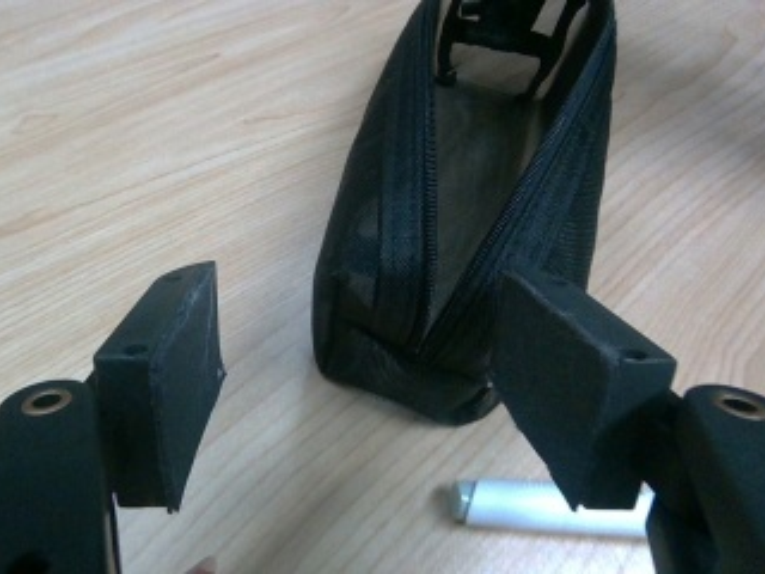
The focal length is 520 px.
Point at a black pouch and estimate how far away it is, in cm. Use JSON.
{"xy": [467, 199], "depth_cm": 22.1}
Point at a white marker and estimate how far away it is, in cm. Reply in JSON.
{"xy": [512, 505], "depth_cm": 14.1}
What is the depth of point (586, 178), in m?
0.137
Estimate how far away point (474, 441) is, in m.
0.161
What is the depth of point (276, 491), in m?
0.148
